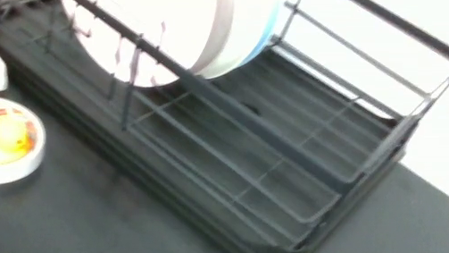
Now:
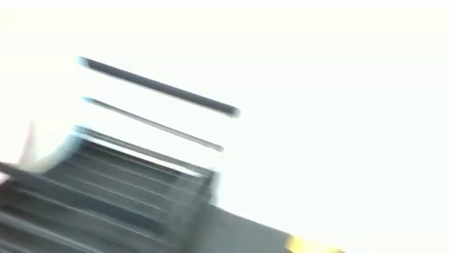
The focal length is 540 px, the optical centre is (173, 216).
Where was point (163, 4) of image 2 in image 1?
out of view
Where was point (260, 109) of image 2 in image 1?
out of view
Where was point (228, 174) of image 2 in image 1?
[429, 127]
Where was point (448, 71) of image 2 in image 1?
out of view
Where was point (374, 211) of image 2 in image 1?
out of view
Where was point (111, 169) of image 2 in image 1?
[296, 89]
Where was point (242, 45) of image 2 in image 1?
out of view
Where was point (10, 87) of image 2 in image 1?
out of view
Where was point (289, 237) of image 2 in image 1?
out of view
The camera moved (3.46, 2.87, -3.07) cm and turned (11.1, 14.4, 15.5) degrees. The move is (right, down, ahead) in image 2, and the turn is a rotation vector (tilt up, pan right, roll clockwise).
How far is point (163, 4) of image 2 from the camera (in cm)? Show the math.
Match in image 1: out of view, so can't triangulate
Estimated depth ≈ 65.4 cm
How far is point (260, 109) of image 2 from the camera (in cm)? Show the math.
Match in image 1: out of view, so can't triangulate
Estimated depth ≈ 67.5 cm
